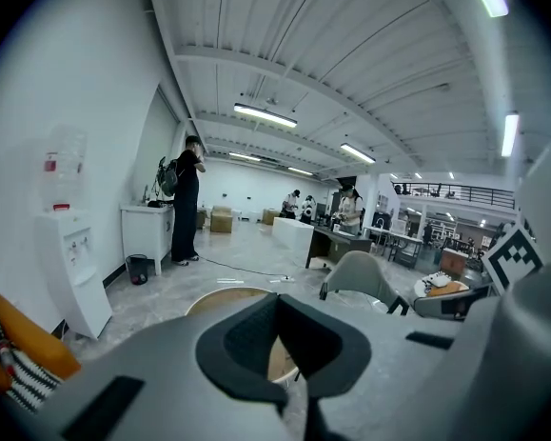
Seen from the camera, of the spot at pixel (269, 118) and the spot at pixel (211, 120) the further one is the spot at pixel (211, 120).
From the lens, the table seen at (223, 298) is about 0.76 m away.
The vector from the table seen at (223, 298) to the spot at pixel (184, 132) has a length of 3.65 m.
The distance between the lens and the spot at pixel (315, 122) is 2.78 m.
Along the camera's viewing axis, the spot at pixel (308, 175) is 5.64 m out.
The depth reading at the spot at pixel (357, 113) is 1.89 m.
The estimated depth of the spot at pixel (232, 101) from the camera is 2.36 m.
